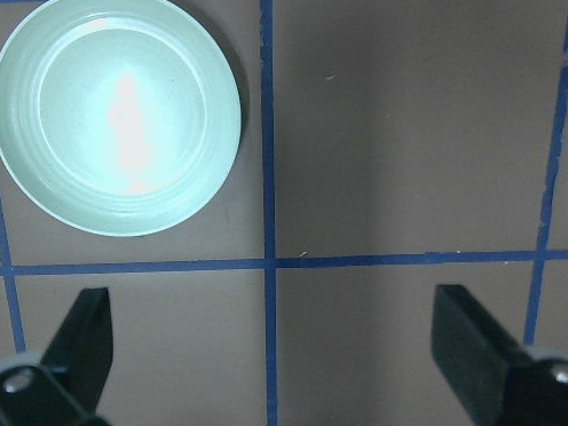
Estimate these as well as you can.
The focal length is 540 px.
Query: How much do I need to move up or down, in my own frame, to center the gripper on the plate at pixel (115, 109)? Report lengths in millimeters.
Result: up by 28 millimetres
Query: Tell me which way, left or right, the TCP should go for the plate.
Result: left
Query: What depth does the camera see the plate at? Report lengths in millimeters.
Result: 436 millimetres
